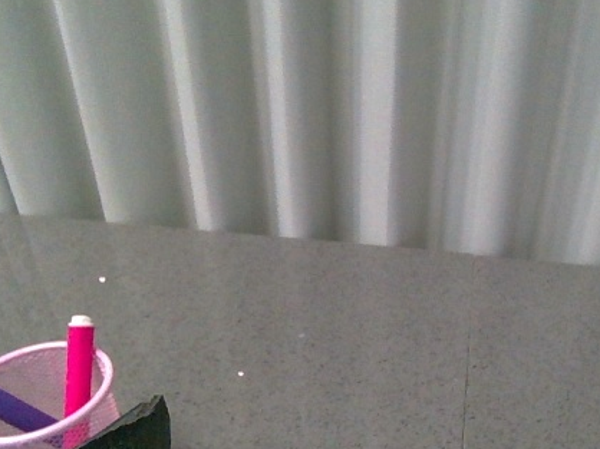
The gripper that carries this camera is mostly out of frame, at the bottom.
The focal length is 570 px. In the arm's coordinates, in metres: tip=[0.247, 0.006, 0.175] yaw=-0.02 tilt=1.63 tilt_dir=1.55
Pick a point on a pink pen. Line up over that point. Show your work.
Pink pen: pixel (76, 365)
Where the gripper would land: below the picture
Error right in the picture ≈ -0.173 m
Error up in the picture ≈ 0.198 m
Picture right, in the arm's axes = (cos(yaw), sin(yaw)) = (cos(-0.02), sin(-0.02)) = (1.000, -0.020)
Picture up, in the arm's axes = (-sin(yaw), cos(yaw)) = (0.020, 1.000)
Move = error right × picture right + error up × picture up = -0.173 × (1.000, -0.020) + 0.198 × (0.020, 1.000) = (-0.169, 0.201) m
New position = tip + move = (0.247, 0.006) + (-0.169, 0.201) = (0.078, 0.207) m
Distance to move = √((-0.169)² + 0.201²) = 0.263 m
Lined up before the move (within 0.02 m)? 0.263 ≥ 0.02, so no
